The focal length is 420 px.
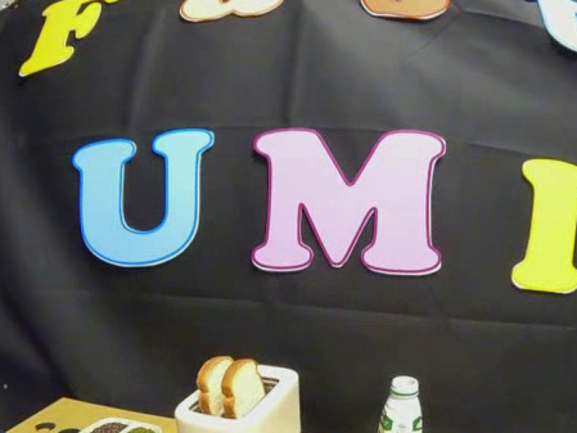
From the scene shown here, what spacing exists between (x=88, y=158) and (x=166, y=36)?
0.362 meters

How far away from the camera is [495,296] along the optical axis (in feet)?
2.328

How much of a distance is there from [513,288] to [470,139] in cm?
34.7

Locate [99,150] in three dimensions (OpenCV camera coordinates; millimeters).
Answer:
(-415, -188, 840)

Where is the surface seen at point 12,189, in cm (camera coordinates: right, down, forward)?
(-65.3, -12.5, 81.9)

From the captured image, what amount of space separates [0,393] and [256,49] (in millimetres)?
1096

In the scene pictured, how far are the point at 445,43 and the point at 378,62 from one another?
162mm

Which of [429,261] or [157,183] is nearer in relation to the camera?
[429,261]

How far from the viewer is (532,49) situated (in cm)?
75.3

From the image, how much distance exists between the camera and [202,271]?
2.598 ft

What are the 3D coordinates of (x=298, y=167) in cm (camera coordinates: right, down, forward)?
(1.8, -10.8, 78.5)

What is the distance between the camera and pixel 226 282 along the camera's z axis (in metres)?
0.784

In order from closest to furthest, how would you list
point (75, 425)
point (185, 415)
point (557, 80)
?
point (185, 415) → point (75, 425) → point (557, 80)

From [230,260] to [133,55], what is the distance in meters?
0.608

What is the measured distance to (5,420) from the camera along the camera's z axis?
2.498 feet

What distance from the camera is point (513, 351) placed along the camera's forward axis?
2.266 ft

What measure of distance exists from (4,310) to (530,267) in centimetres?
118.9

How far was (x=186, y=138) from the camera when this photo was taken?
0.820m

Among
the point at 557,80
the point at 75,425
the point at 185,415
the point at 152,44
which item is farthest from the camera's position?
the point at 152,44

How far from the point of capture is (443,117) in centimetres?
76.0

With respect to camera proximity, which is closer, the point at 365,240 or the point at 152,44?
the point at 365,240

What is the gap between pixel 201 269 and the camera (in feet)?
2.601
